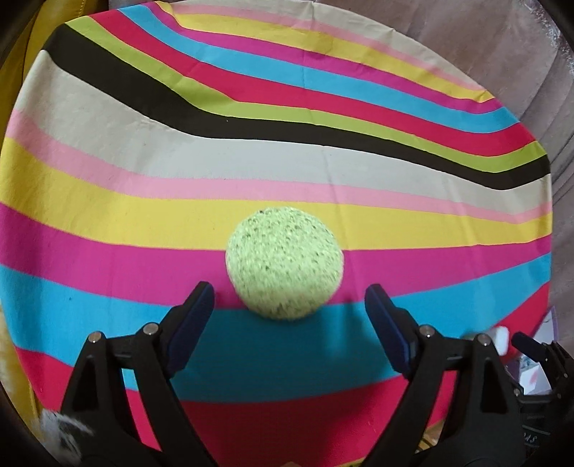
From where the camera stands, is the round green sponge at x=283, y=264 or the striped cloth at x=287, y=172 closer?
The round green sponge
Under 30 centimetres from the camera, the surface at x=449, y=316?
Yes
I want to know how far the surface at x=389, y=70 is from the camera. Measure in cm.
Roughly 34.2 centimetres
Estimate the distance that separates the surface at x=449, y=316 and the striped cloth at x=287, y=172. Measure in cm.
Roughly 20.4 centimetres
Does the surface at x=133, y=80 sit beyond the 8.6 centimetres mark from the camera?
Yes
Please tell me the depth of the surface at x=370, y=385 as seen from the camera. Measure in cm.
Roughly 11.4 centimetres
